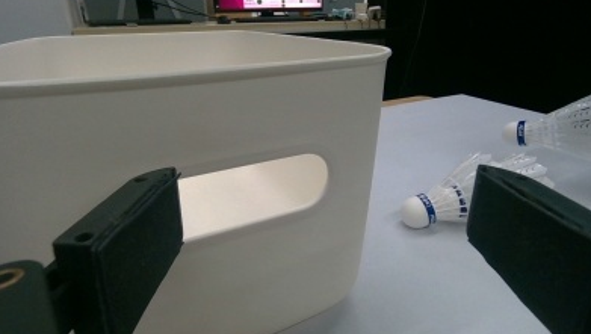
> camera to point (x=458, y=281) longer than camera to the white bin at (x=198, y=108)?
yes
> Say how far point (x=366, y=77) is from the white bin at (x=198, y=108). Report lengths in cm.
7.2 centimeters
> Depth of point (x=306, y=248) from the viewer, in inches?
6.3 inches
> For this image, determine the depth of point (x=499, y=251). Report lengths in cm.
8.6 centimeters
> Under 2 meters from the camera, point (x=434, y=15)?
yes
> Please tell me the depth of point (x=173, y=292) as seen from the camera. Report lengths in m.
0.132 meters
